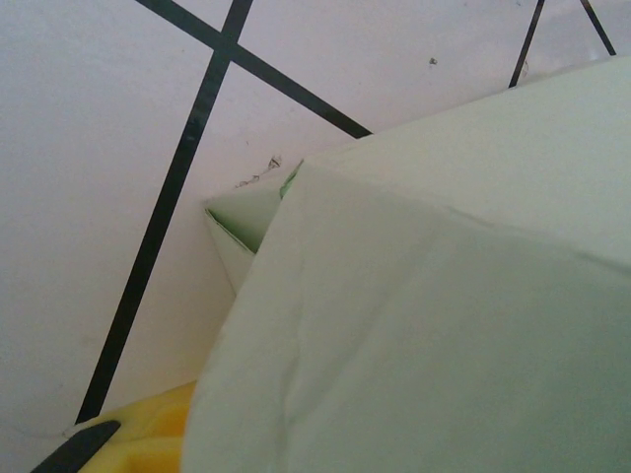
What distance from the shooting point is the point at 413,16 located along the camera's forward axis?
0.360 feet

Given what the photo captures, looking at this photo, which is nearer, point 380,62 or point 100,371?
point 100,371

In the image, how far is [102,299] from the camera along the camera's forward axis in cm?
7.7

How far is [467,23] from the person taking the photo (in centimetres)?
12.3

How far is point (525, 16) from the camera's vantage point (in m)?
0.139

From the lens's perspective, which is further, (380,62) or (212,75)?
(380,62)

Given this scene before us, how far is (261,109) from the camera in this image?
0.089m

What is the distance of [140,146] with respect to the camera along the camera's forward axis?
7.6 centimetres

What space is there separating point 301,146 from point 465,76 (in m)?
0.068

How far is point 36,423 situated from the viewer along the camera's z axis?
0.075 m

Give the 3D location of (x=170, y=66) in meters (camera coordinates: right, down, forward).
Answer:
(-0.028, -0.034, 0.077)

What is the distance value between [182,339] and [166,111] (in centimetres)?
4.9

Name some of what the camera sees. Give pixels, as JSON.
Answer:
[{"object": "creased card panel", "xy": [444, 296]}]

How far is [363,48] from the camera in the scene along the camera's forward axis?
102 mm

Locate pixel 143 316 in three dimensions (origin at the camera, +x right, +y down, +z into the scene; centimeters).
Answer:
(-3.6, 1.7, 8.3)

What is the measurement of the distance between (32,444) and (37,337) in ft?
0.071

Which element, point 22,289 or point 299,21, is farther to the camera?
point 299,21

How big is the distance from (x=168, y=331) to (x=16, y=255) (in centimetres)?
3.2
